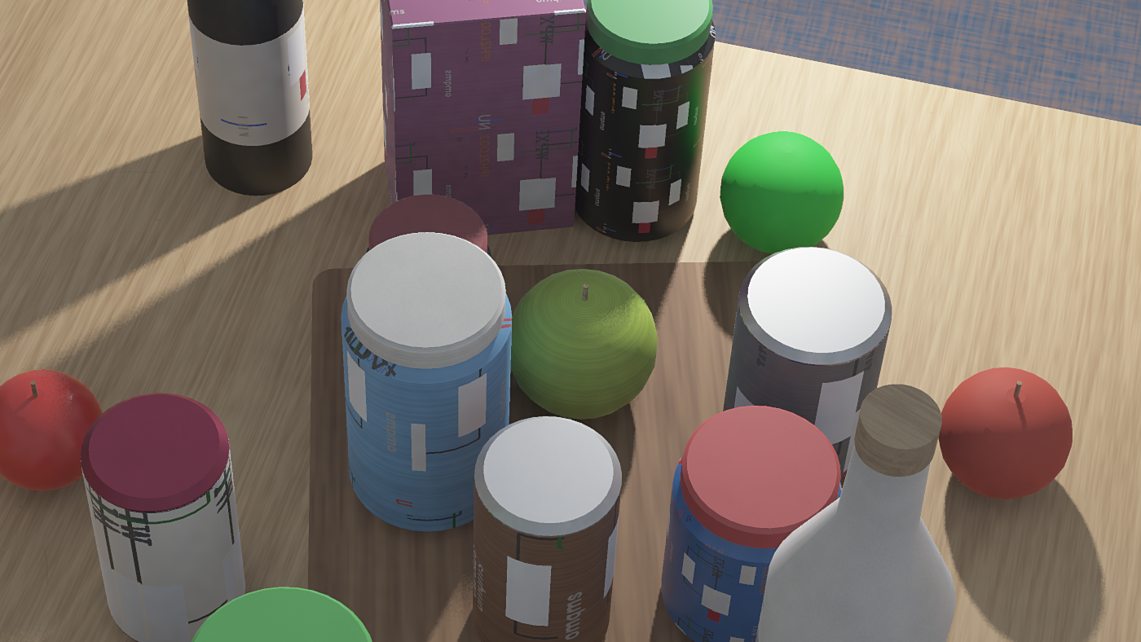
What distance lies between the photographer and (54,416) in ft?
3.955

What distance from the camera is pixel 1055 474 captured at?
1.235m

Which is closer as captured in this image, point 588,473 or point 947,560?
point 588,473

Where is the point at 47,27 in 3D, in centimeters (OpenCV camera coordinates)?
(-30.5, -17.1, 145.2)

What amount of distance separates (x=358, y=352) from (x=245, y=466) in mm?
143

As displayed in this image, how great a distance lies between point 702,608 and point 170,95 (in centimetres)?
46.7

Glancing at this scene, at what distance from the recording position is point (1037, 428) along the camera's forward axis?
1.218 metres

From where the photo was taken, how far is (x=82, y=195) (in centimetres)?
136.9

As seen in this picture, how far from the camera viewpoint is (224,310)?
1.321m

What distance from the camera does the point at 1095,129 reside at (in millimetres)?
1430

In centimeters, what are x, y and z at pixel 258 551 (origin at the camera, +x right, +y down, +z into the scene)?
(-15.3, 11.4, 122.3)

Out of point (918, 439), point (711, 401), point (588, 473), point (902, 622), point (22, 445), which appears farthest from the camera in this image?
point (711, 401)

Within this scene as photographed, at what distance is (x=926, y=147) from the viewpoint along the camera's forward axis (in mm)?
1416

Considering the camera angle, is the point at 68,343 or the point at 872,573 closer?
the point at 872,573

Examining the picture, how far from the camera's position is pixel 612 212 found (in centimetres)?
133.9

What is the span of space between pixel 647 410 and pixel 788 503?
0.179 m

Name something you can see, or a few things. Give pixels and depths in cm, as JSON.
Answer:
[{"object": "can", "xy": [544, 533], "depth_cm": 109.1}]

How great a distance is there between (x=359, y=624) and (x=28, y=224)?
42.2 cm
